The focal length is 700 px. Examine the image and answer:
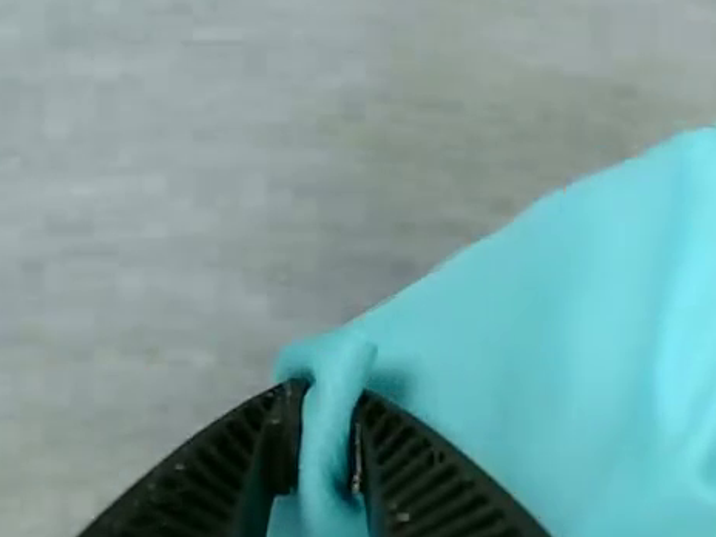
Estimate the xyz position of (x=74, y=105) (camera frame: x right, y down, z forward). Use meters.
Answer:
(-0.101, -0.058, 0.252)

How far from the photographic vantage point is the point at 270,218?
0.860 feet

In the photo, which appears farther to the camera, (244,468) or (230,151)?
(230,151)

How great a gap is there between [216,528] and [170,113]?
19.7 cm

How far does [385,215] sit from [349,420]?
0.509ft

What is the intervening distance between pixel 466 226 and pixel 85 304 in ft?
0.48

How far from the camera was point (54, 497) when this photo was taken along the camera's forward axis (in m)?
0.23

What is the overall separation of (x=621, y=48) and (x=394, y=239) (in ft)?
0.47

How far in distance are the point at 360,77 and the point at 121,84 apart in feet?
0.30

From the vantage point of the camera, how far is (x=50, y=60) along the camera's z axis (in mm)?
252

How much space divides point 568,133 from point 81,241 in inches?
7.93

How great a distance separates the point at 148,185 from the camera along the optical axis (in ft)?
0.83

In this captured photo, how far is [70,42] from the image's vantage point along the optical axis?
0.837 ft

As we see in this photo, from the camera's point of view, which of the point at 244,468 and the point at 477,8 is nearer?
the point at 244,468

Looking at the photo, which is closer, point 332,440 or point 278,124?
point 332,440

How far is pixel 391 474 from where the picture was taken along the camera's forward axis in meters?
0.10

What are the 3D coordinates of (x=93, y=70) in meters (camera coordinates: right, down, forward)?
(-0.096, -0.072, 0.255)

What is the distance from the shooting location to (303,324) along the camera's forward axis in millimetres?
258

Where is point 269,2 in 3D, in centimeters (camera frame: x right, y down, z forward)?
(-3.4, -10.3, 27.6)

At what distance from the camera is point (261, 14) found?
0.27 m

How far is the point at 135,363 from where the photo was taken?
24.2cm
